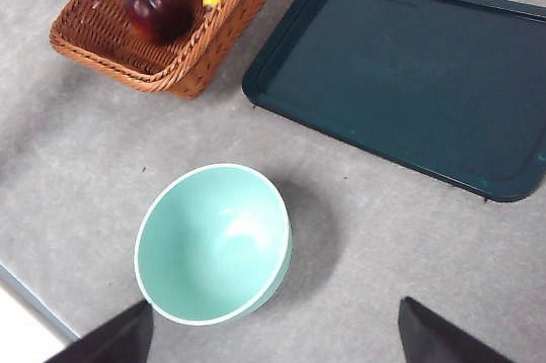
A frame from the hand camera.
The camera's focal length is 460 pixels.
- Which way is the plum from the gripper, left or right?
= left
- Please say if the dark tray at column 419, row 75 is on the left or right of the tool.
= right
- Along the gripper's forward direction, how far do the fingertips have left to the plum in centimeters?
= 37.6
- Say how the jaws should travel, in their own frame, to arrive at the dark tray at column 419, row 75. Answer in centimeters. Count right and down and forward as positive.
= (11.8, -3.5, 28.3)
